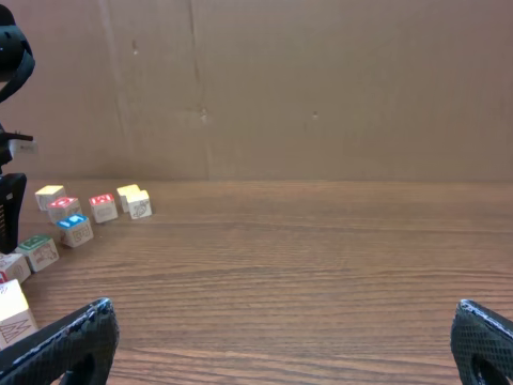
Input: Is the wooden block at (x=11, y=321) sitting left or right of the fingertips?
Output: left
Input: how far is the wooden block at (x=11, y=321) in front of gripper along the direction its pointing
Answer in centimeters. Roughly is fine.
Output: 15 cm
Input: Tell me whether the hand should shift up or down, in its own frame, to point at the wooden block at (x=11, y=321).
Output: down
